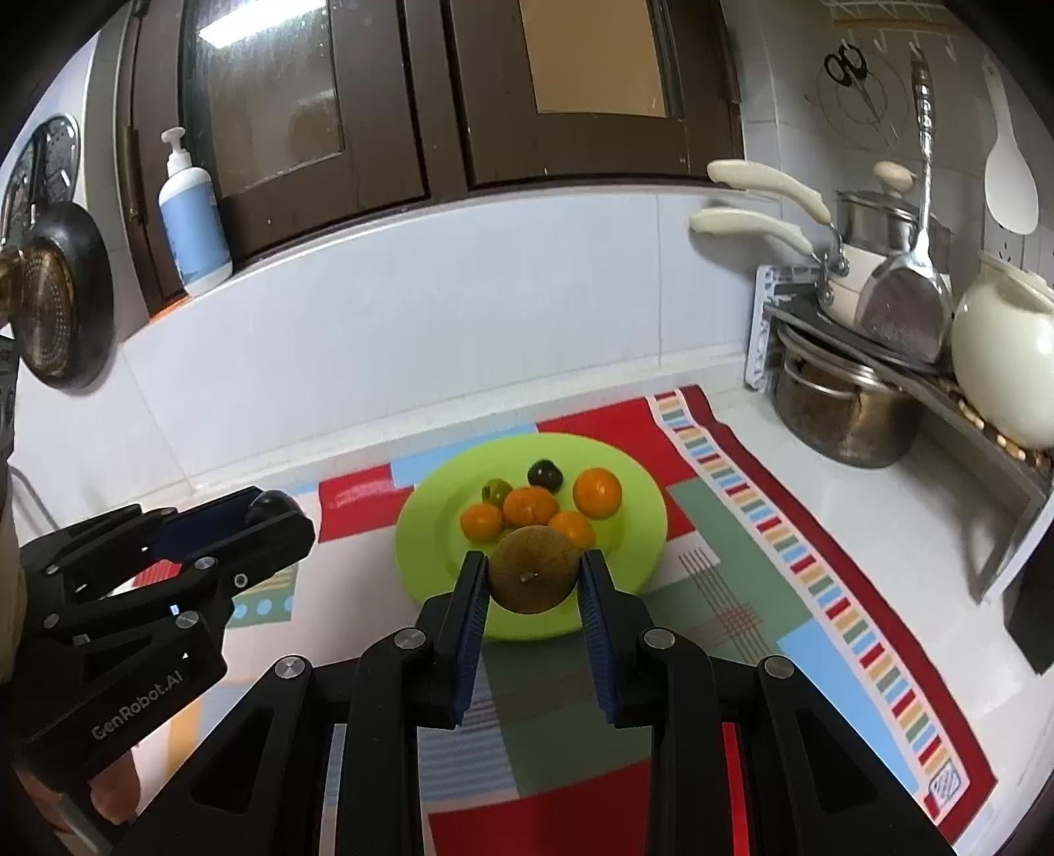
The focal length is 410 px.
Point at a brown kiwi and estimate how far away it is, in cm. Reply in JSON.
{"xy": [532, 571], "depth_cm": 10.6}
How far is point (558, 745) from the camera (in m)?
0.191
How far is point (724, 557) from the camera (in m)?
0.282
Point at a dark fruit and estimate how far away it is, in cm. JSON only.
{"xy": [543, 473], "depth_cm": 34.5}
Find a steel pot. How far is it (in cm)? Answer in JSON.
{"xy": [836, 405], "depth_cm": 31.6}
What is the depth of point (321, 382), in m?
0.357
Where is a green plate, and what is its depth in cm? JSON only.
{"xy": [429, 542], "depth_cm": 31.8}
